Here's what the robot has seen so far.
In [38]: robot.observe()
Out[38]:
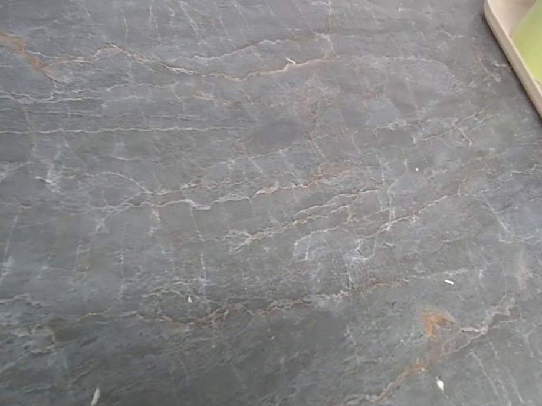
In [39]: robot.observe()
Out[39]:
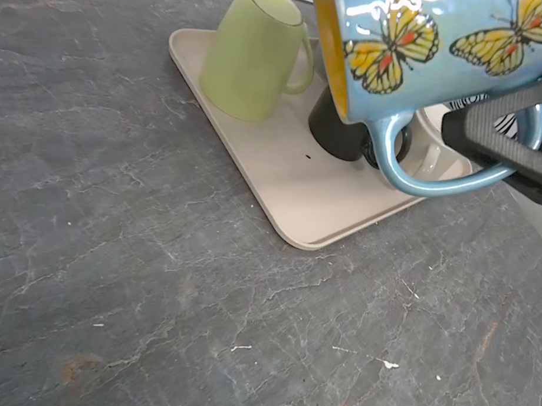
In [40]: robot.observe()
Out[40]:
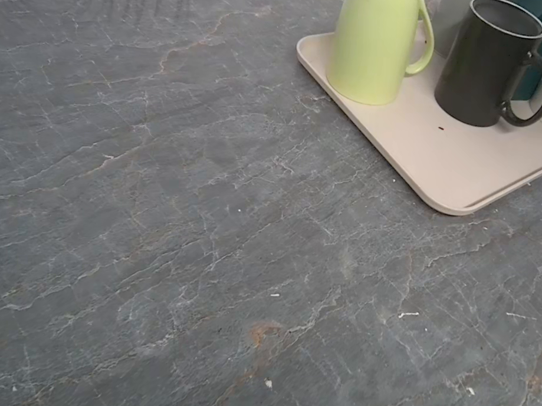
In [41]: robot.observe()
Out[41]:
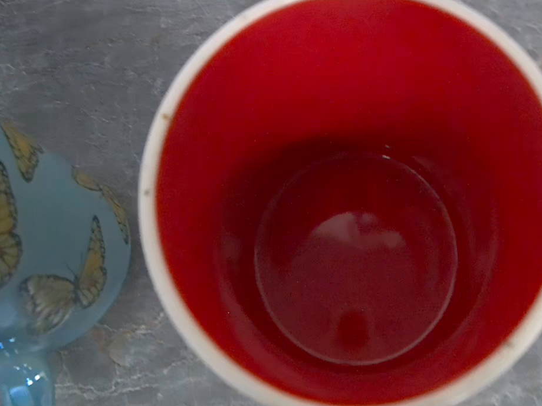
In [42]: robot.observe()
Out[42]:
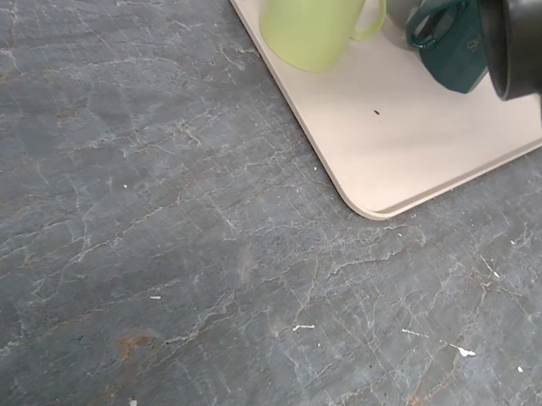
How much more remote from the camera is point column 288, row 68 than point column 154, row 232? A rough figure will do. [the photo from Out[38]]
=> 7 cm.
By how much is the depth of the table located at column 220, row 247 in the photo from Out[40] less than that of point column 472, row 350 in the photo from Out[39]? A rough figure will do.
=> 9 cm.
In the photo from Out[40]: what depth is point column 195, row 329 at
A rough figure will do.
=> 25 cm.
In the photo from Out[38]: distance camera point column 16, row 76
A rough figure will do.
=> 22 cm.
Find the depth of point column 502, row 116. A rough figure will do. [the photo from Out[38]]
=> 29 cm.
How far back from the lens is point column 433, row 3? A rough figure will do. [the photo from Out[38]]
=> 34 cm.
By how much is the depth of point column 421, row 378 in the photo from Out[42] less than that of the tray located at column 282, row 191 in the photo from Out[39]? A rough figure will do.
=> 13 cm.
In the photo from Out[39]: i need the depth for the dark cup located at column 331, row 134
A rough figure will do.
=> 45 cm.
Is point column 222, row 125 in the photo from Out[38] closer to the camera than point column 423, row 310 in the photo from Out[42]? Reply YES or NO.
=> YES.
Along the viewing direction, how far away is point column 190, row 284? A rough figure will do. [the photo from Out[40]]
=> 27 cm.
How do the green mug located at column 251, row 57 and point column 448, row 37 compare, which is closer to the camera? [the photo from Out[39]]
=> Point column 448, row 37.
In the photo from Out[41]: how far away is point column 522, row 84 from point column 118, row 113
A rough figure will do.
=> 22 cm.
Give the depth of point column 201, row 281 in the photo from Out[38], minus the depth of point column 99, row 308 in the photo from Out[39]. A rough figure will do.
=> -9 cm.
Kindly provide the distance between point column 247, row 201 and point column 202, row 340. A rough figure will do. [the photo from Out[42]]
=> 9 cm.
